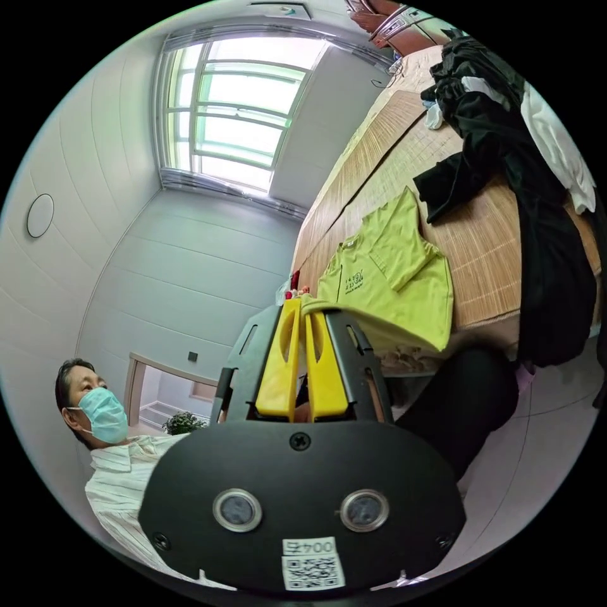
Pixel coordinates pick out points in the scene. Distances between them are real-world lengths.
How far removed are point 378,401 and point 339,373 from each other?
20 mm

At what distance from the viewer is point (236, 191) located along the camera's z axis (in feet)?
7.041

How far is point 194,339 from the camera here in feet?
5.550

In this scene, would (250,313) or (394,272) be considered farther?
(250,313)

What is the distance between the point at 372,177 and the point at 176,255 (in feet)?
7.446

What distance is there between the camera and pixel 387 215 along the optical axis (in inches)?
17.12

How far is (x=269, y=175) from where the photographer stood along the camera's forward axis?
2.089 metres

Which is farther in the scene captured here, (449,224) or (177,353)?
(177,353)

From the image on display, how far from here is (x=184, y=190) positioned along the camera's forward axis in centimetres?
201.0

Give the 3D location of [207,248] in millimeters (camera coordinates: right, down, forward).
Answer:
(-1257, -767, 1996)

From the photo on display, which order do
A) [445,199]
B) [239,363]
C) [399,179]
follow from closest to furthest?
[239,363], [445,199], [399,179]

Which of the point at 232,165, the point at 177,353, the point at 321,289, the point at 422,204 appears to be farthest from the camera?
the point at 232,165

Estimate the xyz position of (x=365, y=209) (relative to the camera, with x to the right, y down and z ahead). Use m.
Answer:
(0.226, -0.371, 0.581)

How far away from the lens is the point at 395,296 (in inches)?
14.22

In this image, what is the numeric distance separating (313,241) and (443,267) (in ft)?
3.348

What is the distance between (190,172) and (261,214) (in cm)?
137.0

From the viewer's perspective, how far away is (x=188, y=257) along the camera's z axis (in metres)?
1.875

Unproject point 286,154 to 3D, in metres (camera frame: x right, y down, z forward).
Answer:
(-0.229, -1.845, 1.637)

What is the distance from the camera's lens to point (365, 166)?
632 mm

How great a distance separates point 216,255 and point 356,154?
1.909 m

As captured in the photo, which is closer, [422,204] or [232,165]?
[422,204]

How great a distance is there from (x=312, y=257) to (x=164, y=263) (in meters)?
1.916

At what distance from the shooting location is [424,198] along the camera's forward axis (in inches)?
10.81
